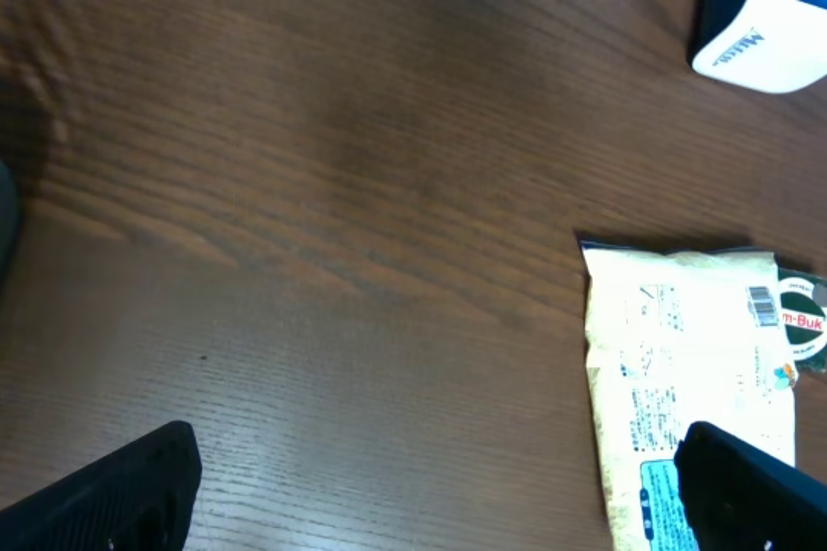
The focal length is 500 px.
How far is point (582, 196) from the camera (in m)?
0.326
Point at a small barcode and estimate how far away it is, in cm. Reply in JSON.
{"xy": [761, 300], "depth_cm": 29.7}
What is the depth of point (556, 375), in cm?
32.2
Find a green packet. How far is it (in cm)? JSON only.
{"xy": [809, 293], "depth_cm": 32.9}
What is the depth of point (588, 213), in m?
0.327
